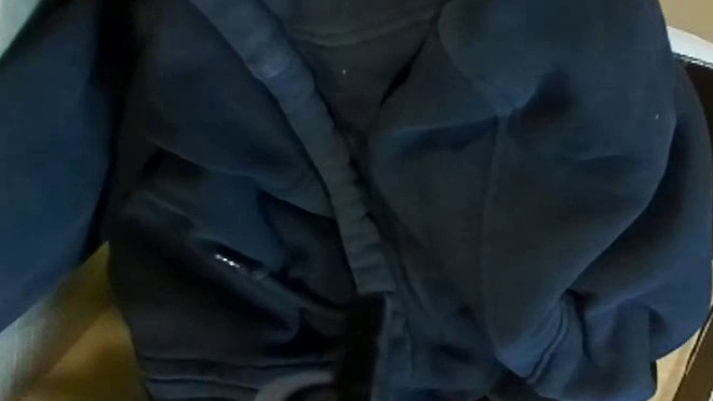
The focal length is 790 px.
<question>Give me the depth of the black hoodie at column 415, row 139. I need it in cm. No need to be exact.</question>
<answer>about 35 cm</answer>
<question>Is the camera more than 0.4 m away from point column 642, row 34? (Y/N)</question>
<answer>N</answer>
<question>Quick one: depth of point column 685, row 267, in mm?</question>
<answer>about 352 mm</answer>
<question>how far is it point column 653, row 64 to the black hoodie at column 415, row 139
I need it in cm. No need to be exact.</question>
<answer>about 10 cm</answer>
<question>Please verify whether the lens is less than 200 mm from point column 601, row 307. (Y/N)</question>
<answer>N</answer>
